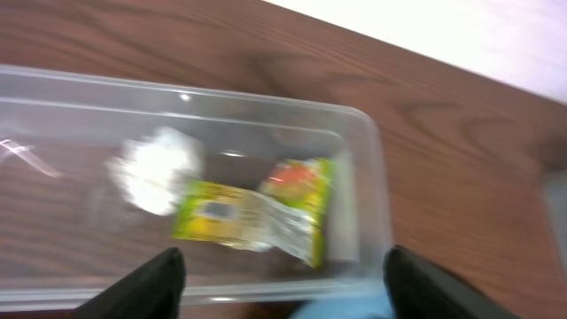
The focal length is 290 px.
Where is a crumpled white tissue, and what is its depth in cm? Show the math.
Location: (156, 168)
Edges: (129, 202), (179, 132)
Apparent size = √((179 − 129)² + (202 − 132)²) = 86 px
Actual size ≈ 7.5 cm
Depth = focal length × actual size ÷ apparent size = 290 × 7.5 ÷ 86 = 25.3 cm
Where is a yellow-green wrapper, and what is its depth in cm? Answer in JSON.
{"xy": [257, 208], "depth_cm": 25.4}
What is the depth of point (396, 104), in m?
0.36
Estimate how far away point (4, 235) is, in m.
0.22
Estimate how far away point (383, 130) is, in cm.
34.4
